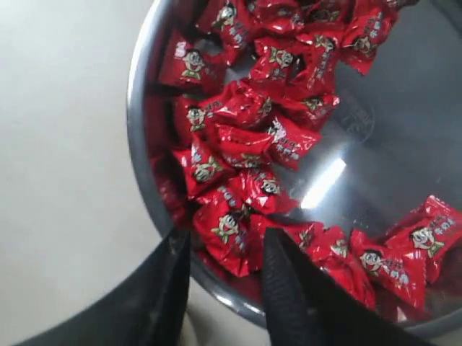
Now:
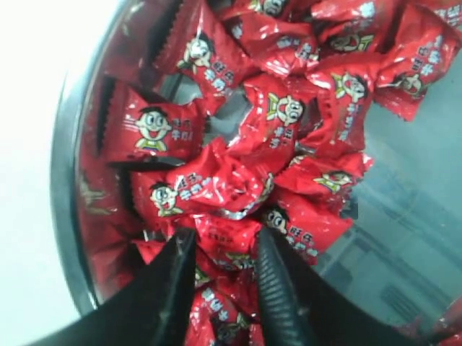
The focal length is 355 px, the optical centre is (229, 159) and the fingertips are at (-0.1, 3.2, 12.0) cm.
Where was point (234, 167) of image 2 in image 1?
[245, 89]
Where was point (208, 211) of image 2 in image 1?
[226, 123]
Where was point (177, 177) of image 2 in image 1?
[206, 103]
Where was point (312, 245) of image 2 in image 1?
[295, 150]
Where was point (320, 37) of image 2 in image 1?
[306, 12]
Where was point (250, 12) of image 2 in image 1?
out of view
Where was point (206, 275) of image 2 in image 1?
[221, 165]
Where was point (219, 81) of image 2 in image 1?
[238, 35]
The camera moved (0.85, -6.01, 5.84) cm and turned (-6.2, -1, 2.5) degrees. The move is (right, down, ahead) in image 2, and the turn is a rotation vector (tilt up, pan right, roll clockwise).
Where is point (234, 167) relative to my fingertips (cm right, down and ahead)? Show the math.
Match in image 1: (245, 89)
Lens distortion: small
Without the rotation = (245, 89) rotated by (6.2, 1, -2.5) degrees = (248, 47)
Disparity in y = 47 - 167 = -120 px
Pixels from centre = 47 - 159 = -112 px
Depth = (focal length · move down - pixels from centre · move ahead) / disparity = (355 · (-6.01) - (-112) · 5.84) / (-120) = (-2133.55 - (-654.08)) / (-120) = -1479.47 / (-120) = 12.3 cm
Right of the camera = (x - centre x) · depth / focal length = (234 - 229) · 12.3 / 355 = 0.2 cm
Down from the camera = (y - centre y) · depth / focal length = (167 - 159) · 12.3 / 355 = 0.3 cm
Offset = (right, down, depth) - fingertips = (0.2, 0.3, 12.3) - (-0.1, 3.2, 12.0) = (0.3, -2.9, 0.3) cm
Between the fingers? no
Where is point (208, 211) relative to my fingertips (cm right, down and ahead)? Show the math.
Match in image 1: (226, 123)
Lens distortion: small
Without the rotation = (226, 123) rotated by (6.2, 1, -2.5) degrees = (230, 84)
Disparity in y = 84 - 211 = -127 px
Pixels from centre = 84 - 159 = -75 px
Depth = (focal length · move down - pixels from centre · move ahead) / disparity = (355 · (-6.01) - (-75) · 5.84) / (-127) = (-2133.55 - (-438)) / (-127) = -1695.55 / (-127) = 13.4 cm
Right of the camera = (x - centre x) · depth / focal length = (208 - 229) · 13.4 / 355 = -0.8 cm
Down from the camera = (y - centre y) · depth / focal length = (211 - 159) · 13.4 / 355 = 2.0 cm
Offset = (right, down, depth) - fingertips = (-0.8, 2.0, 13.4) - (-0.1, 3.2, 12.0) = (-0.7, -1.2, 1.4) cm
Between the fingers? no
